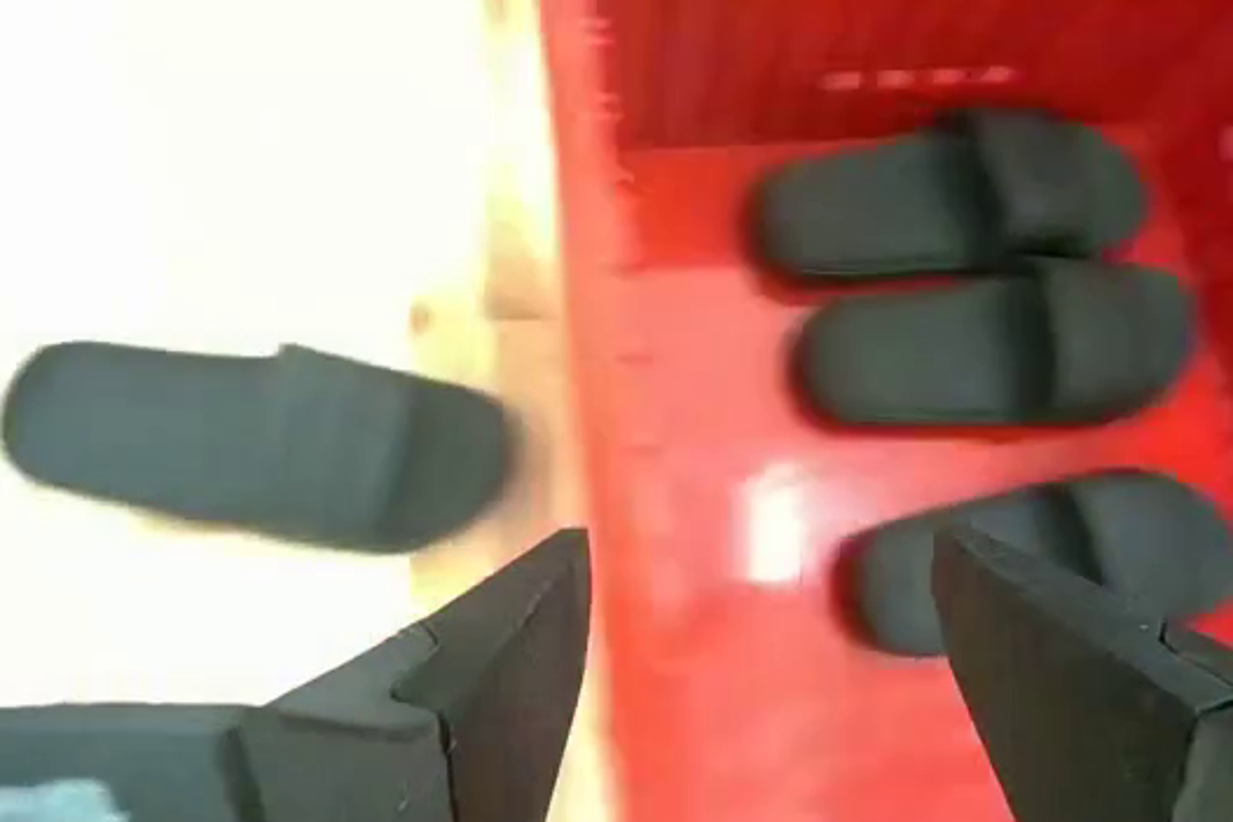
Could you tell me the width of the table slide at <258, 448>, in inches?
Approx. 3.3 inches.
